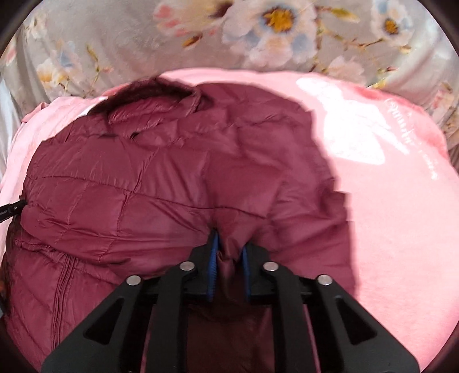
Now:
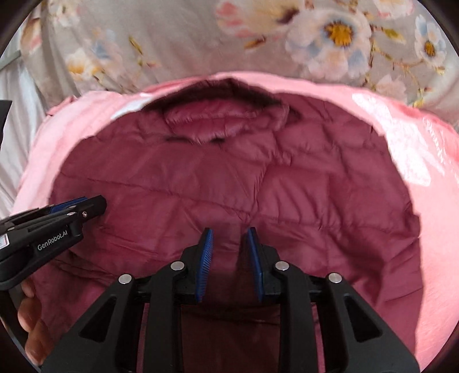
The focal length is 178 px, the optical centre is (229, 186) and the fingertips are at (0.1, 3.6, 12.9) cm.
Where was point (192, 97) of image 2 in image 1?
[130, 98]
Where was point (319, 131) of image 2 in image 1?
[223, 113]
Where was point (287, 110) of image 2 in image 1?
[197, 99]
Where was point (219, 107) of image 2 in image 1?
[149, 105]
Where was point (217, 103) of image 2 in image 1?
[149, 101]
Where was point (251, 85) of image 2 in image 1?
[171, 81]
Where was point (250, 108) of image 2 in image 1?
[175, 102]
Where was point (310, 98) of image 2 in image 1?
[231, 85]
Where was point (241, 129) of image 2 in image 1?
[158, 121]
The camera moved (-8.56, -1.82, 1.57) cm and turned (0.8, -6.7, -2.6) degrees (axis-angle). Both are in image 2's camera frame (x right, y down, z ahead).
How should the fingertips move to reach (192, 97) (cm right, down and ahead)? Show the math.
In image 1: (130, 98)
Lens distortion: too large to triangulate
Depth ≈ 27.3 cm
Right of the camera ≈ -6.4 cm
Down from the camera ≈ -15.3 cm
Offset = (right, down, depth) − fingertips = (-6.4, -15.3, 27.3) − (0.1, 3.6, 12.9) = (-6.5, -18.9, 14.4) cm
Would the fingertips close on that exact spot? no
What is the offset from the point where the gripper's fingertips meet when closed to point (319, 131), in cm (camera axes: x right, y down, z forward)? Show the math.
In image 1: (223, 113)
Lens distortion: too large to triangulate
Depth ≈ 18.8 cm
Right of the camera ≈ 11.0 cm
Down from the camera ≈ -6.7 cm
Offset = (right, down, depth) − fingertips = (11.0, -6.7, 18.8) − (0.1, 3.6, 12.9) = (10.9, -10.3, 5.9) cm
Would the fingertips close on that exact spot? no
